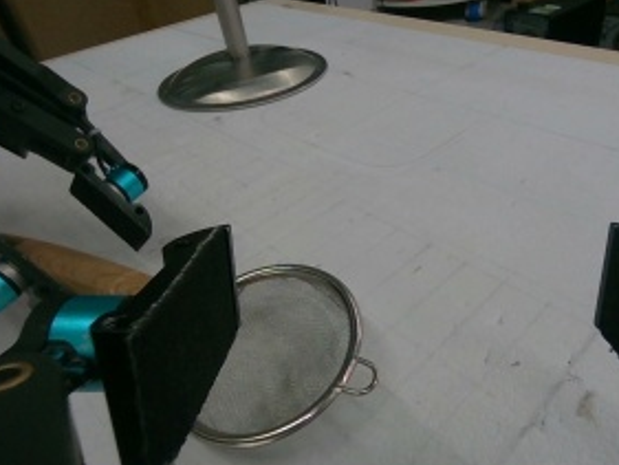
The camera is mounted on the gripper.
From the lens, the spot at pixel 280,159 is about 12.0 inches away.
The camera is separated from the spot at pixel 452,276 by 7.8 inches.
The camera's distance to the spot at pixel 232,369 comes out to 7.1 inches.
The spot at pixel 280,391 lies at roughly 6.7 inches from the camera.
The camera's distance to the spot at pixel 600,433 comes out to 5.3 inches.
